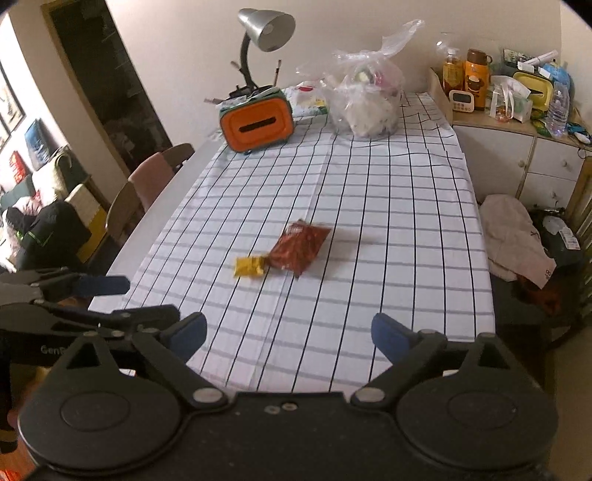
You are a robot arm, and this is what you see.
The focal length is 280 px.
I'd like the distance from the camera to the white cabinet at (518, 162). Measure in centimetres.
59.8 cm
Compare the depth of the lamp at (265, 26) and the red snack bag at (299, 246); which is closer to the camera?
the red snack bag
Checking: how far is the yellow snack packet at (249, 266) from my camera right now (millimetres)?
445 mm
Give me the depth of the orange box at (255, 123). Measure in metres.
0.659 m
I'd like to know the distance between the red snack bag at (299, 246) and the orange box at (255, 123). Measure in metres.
0.417 m
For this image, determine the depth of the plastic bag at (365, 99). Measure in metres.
0.563 m
